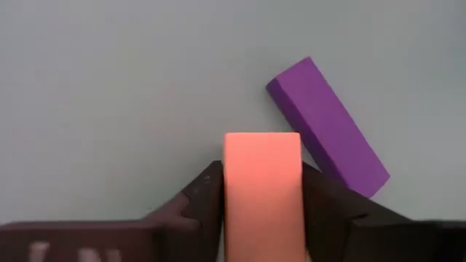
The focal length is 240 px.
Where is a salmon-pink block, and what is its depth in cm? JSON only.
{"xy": [262, 191], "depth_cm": 8.7}
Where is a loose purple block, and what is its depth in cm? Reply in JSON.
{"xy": [327, 137], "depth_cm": 11.1}
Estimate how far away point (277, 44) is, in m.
0.128
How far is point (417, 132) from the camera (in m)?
0.141
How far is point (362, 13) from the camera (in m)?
0.147
